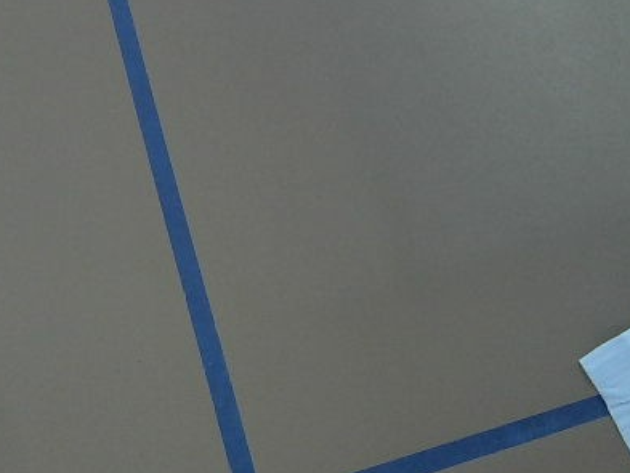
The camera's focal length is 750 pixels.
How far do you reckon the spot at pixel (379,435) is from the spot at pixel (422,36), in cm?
20.4 centimeters
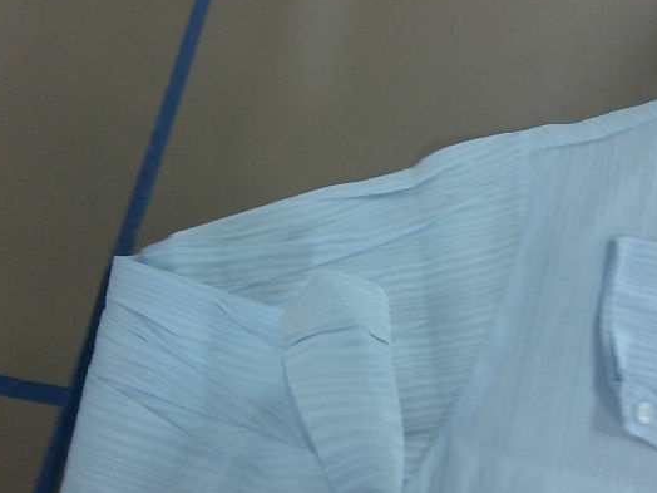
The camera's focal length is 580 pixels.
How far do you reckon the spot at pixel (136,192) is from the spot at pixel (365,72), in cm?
15.8 centimeters
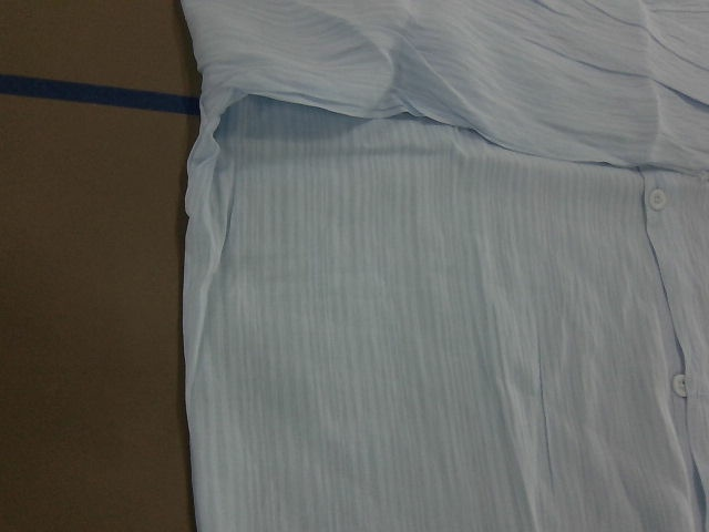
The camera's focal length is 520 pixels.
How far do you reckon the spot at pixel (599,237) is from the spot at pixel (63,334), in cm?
27.7 centimeters
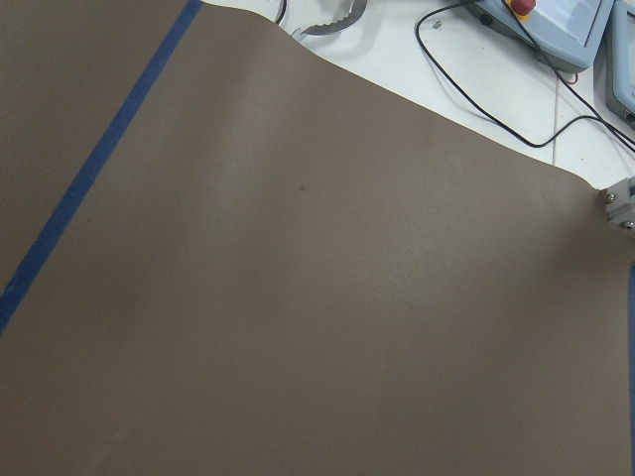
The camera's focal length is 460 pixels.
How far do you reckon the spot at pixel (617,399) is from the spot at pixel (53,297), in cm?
36.6 centimeters
